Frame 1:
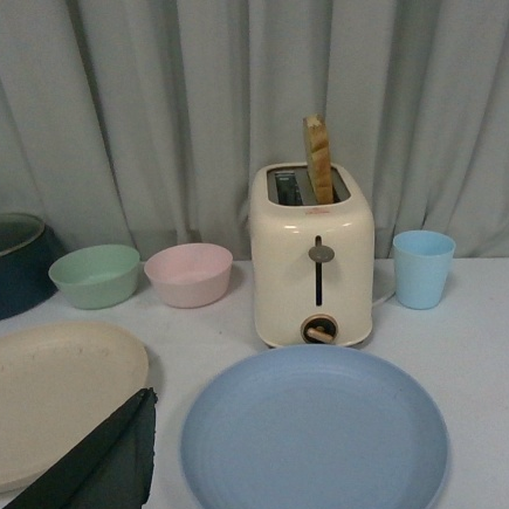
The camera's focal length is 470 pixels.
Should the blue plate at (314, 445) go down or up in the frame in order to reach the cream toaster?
Up.
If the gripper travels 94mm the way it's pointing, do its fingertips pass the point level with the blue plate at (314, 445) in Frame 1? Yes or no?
No.
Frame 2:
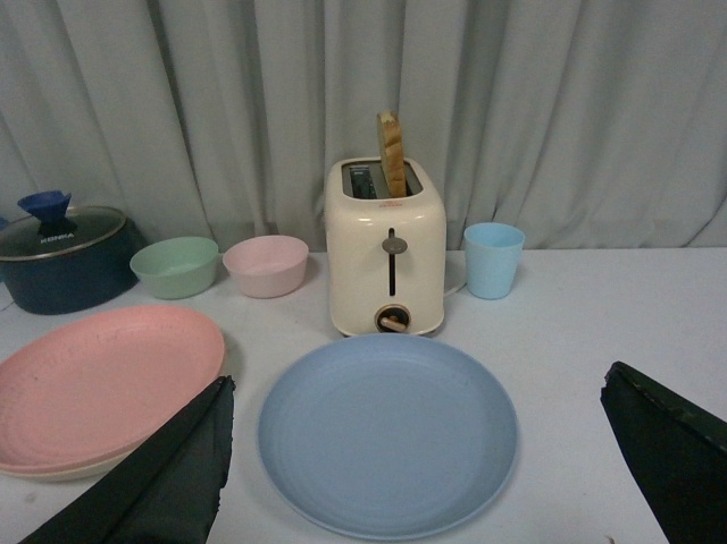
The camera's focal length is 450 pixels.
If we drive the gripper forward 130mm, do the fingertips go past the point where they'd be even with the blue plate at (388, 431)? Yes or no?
No.
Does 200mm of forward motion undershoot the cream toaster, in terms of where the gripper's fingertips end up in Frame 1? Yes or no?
Yes.
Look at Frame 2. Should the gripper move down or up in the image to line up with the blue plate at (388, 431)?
Down.
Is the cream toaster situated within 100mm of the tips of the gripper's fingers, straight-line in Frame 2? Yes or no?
No.
